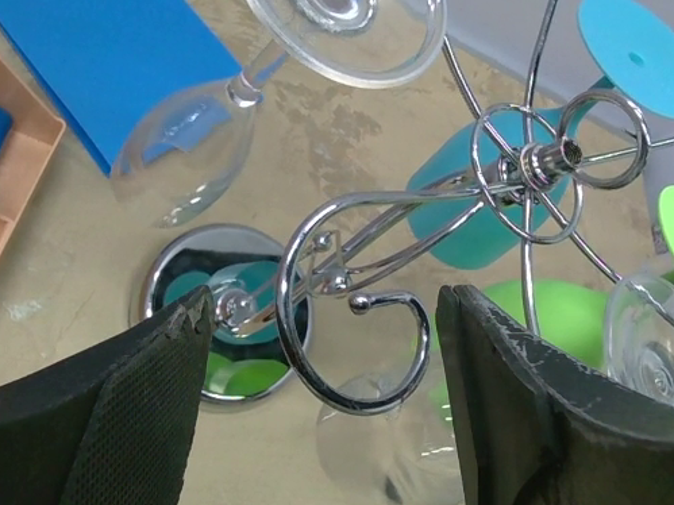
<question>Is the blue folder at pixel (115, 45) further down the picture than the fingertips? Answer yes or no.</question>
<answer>No</answer>
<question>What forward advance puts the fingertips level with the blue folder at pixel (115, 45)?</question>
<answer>350 mm</answer>
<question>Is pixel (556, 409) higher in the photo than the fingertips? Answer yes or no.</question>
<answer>No</answer>
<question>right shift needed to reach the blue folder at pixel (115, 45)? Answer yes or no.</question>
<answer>No</answer>
